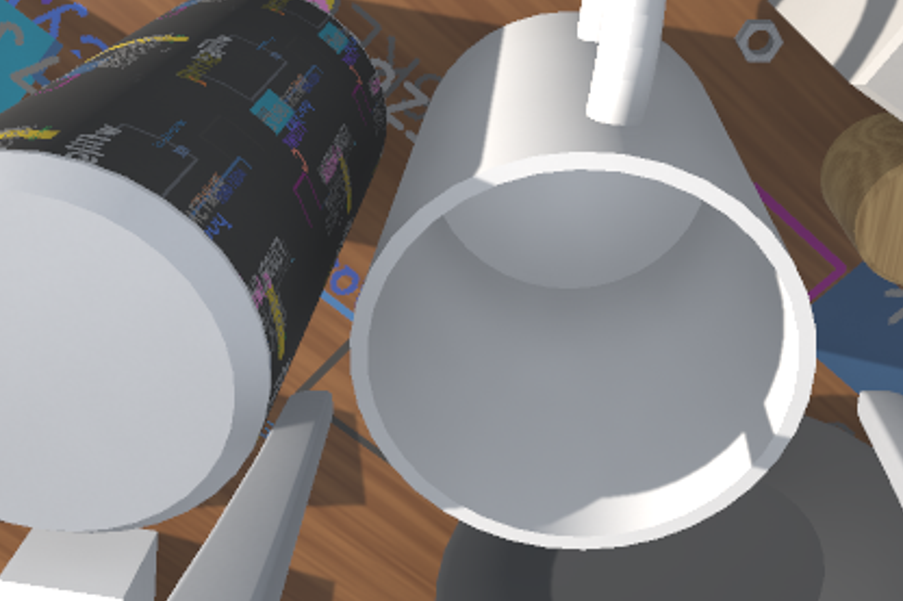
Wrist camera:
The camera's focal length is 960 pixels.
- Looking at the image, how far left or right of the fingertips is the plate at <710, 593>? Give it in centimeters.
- 4.8cm right.
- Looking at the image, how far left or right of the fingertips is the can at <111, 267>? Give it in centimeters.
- 6.8cm left.
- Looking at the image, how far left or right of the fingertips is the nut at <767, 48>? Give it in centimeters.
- 4.9cm right.
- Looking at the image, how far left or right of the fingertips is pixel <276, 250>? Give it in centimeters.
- 5.1cm left.
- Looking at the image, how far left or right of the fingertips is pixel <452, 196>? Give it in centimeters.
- 2.3cm left.
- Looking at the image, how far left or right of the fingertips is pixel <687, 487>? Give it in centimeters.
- 1.9cm right.
